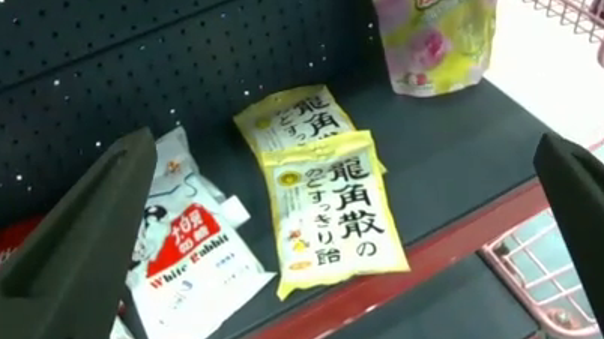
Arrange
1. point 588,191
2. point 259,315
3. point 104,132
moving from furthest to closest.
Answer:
point 104,132 → point 259,315 → point 588,191

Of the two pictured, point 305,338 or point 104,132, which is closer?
point 305,338

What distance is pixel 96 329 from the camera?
90mm

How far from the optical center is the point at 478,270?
0.890 m

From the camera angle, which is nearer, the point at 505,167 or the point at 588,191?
the point at 588,191

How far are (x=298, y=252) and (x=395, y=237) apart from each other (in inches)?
3.93

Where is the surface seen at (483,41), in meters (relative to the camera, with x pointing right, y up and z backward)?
(0.232, 0.164, -0.626)

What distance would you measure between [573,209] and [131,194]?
0.319 feet

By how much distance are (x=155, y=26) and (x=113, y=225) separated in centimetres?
49.3

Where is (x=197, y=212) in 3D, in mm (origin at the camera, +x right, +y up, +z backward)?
(-109, -46, -520)

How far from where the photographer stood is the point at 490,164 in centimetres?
56.6

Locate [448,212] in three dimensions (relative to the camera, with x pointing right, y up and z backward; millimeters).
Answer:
(159, -47, -531)

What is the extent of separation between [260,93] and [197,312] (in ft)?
1.026

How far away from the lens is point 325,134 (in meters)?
0.606

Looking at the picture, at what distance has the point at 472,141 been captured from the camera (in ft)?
1.944

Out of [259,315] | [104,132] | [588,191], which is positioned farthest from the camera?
[104,132]

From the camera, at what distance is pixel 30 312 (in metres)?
0.074

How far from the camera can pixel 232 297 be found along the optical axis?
0.485 m

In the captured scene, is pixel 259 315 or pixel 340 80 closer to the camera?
pixel 259 315

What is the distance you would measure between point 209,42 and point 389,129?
9.64 inches

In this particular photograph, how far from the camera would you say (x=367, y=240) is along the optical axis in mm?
495

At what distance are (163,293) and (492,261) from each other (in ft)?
2.050

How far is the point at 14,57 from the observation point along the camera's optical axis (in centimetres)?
49.8
